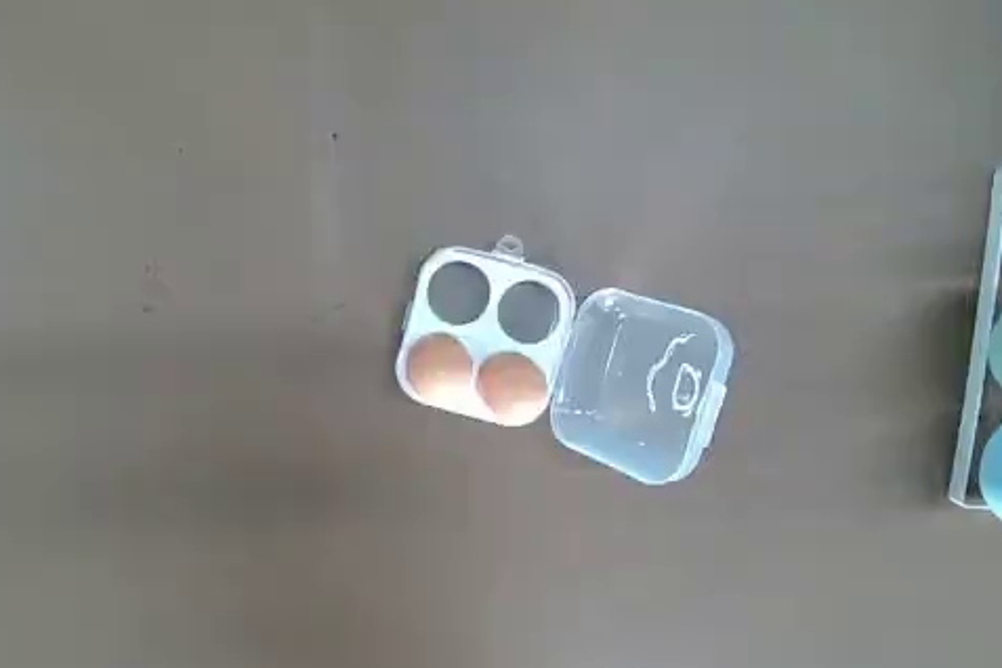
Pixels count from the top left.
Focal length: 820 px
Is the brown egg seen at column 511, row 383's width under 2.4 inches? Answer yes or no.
yes
